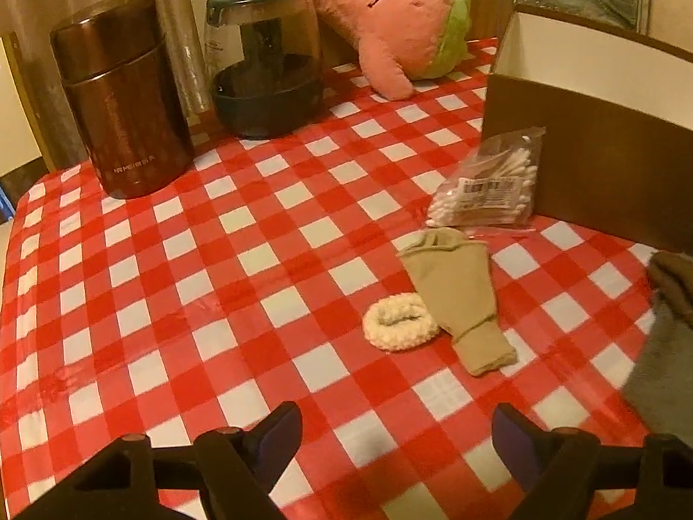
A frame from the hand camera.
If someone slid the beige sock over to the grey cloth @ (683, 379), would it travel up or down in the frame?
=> down
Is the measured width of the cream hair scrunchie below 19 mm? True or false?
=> false
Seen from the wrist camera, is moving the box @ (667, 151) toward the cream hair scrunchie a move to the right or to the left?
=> left
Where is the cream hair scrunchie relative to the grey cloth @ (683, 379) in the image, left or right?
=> left
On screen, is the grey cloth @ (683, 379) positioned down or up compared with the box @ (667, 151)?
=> down
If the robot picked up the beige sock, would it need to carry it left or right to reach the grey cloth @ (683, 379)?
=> right
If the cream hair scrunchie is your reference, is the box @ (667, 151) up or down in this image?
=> up
